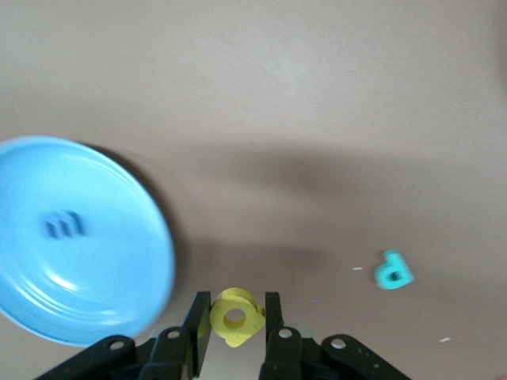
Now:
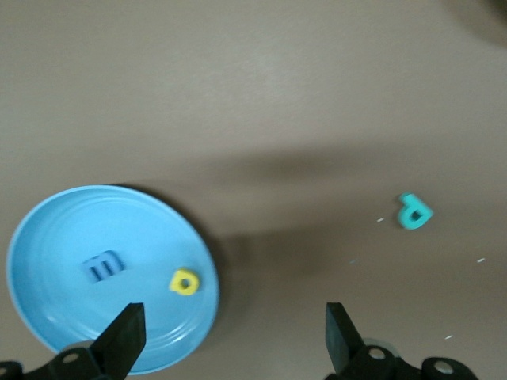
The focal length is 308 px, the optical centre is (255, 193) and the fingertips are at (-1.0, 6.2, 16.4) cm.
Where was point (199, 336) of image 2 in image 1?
[133, 330]
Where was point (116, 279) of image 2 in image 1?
[70, 242]
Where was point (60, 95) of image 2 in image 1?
[66, 35]
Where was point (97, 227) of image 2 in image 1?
[65, 184]
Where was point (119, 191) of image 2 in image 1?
[97, 157]
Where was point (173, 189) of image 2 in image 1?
[155, 170]
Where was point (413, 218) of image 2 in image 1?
[390, 278]
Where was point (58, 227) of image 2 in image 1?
[26, 174]
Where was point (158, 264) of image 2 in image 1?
[116, 241]
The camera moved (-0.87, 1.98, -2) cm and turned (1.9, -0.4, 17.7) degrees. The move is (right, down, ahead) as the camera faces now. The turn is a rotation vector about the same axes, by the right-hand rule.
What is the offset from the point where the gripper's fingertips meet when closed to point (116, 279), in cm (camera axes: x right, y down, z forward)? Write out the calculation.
Match in image 1: (70, 242)
Lens distortion: small
Corrected for the turn = (70, 242) rotated by (-1.9, 0.4, -17.7) degrees = (97, 306)
Shift in y = 306 − 279 = 27 px
Pixels from centre = 306 − 193 = 113 px
Depth = (focal length × move down − pixels from centre × move ahead) / shift = (308 × 1.98 − 113 × (-2)) / 27 = (609.84 − (-226)) / 27 = 835.84 / 27 = 31.0 cm
Right of the camera ≈ -14.2 cm
Down from the camera ≈ 8.8 cm
Offset = (right, down, depth) − fingertips = (-14.2, 8.8, 31.0) − (-1.0, 6.2, 16.4) = (-13.2, 2.6, 14.6) cm
Would closing now pinch that exact spot? no
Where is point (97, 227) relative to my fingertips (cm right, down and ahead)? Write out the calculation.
Match in image 1: (65, 184)
Lens distortion: small
Corrected for the turn = (65, 184) rotated by (-1.9, 0.4, -17.7) degrees = (75, 252)
Shift in y = 252 − 227 = 25 px
Pixels from centre = 252 − 193 = 59 px
Depth = (focal length × move down − pixels from centre × move ahead) / shift = (308 × 1.98 − 59 × (-2)) / 25 = (609.84 − (-118)) / 25 = 727.84 / 25 = 29.1 cm
Right of the camera ≈ -15.2 cm
Down from the camera ≈ 3.3 cm
Offset = (right, down, depth) − fingertips = (-15.2, 3.3, 29.1) − (-1.0, 6.2, 16.4) = (-14.2, -2.9, 12.7) cm
Would closing now pinch that exact spot? no
